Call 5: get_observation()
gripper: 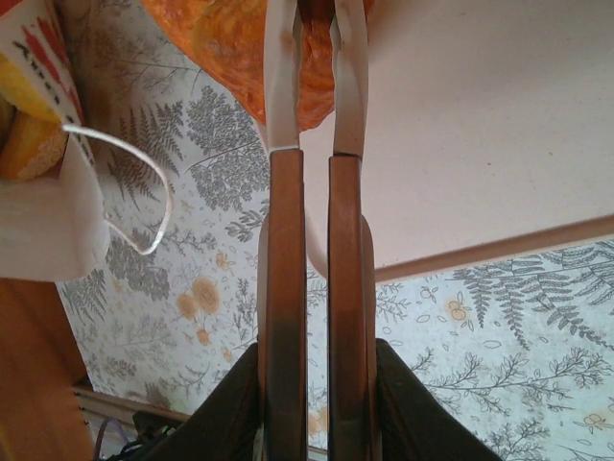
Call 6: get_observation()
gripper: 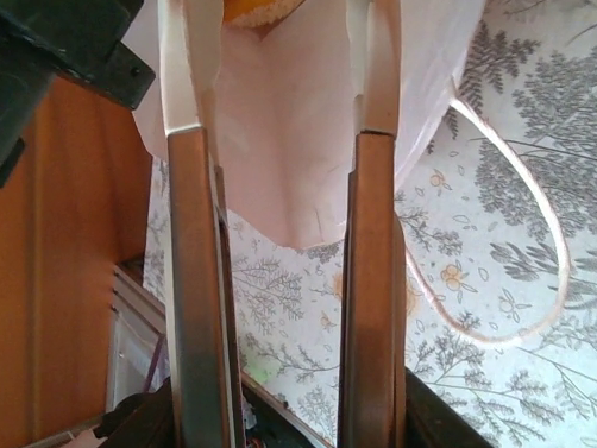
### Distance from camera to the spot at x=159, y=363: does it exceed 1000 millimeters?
No.

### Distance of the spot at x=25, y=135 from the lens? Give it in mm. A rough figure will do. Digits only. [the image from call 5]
388

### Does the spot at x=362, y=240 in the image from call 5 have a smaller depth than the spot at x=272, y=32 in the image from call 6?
Yes.

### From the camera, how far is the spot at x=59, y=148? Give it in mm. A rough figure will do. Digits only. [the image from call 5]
411

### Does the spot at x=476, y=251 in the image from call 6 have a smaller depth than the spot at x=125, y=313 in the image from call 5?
Yes.

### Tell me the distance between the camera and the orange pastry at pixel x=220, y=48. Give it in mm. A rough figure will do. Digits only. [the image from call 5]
128

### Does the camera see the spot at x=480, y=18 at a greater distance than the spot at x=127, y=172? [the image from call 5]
No.

